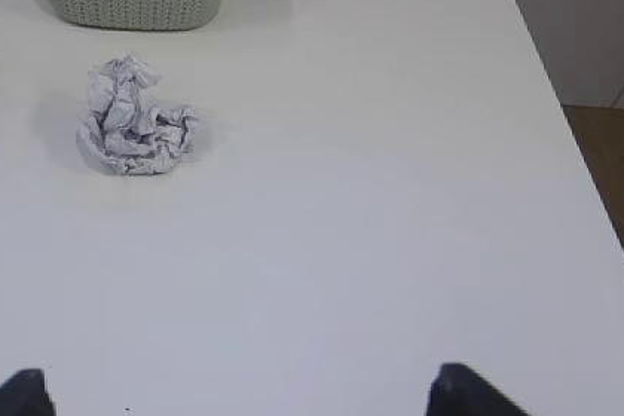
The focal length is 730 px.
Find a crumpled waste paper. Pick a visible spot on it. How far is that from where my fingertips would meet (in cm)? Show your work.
Where the fingertips would meet: pixel (238, 387), depth ≈ 12.1 cm
Crumpled waste paper: pixel (134, 128), depth ≈ 42.7 cm
Ahead = object depth - fingertip depth = 42.7 - 12.1 = 30.6 cm
Right of the fingertips ≈ -6.4 cm
Down from the fingertips ≈ -8.7 cm
Total distance = √(ahead² + right² + down²) = √(30.6² + (-6.4)² + (-8.7)²) = 32.5 cm
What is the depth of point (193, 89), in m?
0.503
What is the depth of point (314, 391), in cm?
36.6
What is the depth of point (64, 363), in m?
0.362
